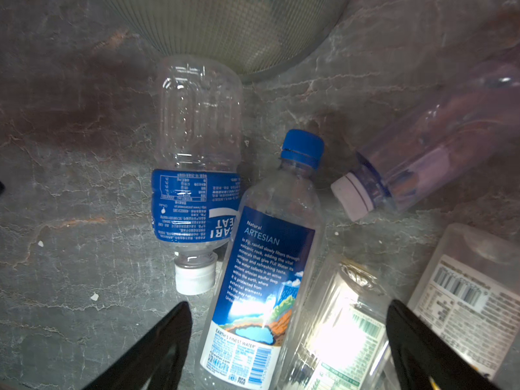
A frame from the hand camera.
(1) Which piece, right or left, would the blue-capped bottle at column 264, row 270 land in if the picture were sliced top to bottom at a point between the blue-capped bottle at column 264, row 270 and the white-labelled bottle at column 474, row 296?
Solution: Left.
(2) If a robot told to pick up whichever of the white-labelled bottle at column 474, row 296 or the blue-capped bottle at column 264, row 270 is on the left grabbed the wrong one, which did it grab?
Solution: The white-labelled bottle.
